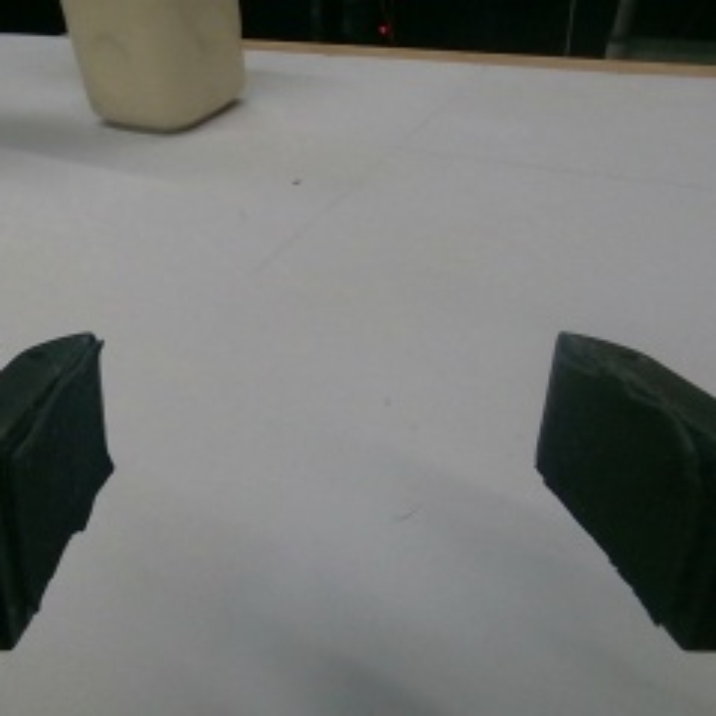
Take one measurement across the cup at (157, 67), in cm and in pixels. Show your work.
Physical size ≈ 9.6 cm
Opposite edges: (79, 67), (243, 67)
Size in pixels = 243 - 79 = 164 px
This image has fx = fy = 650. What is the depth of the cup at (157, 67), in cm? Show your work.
Distance from the camera = focal length · physical size / size in pixels = 650 · 9.6 / 164 = 38.0 cm
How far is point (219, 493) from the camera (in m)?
0.17
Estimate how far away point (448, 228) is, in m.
0.26
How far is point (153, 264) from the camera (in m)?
0.27
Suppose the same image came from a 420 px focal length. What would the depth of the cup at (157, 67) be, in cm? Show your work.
Distance from the camera = focal length · physical size / size in pixels = 420 · 9.6 / 164 = 24.6 cm
